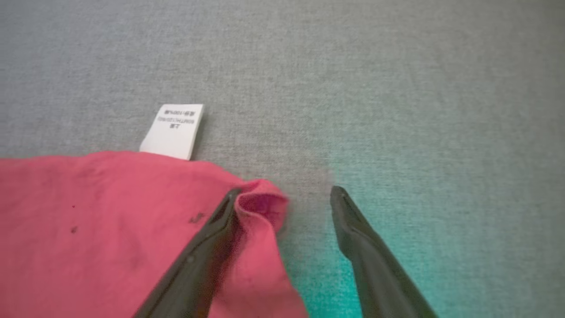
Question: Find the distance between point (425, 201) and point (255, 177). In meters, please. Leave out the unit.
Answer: 0.084

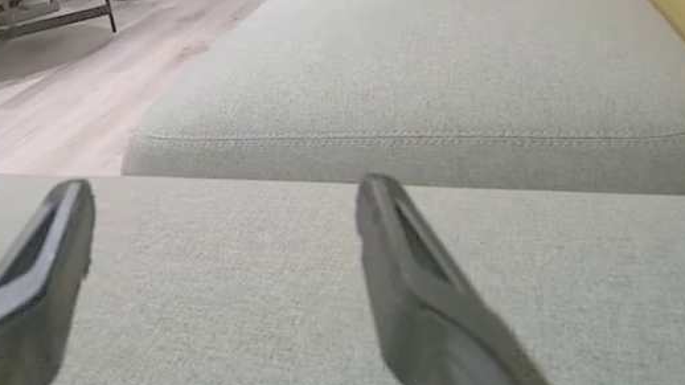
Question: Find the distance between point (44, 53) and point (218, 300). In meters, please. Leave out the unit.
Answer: 2.336

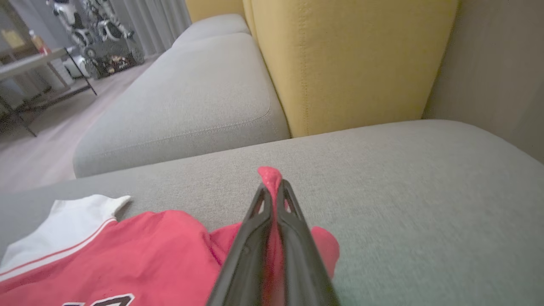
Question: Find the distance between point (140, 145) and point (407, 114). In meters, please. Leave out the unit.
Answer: 0.616

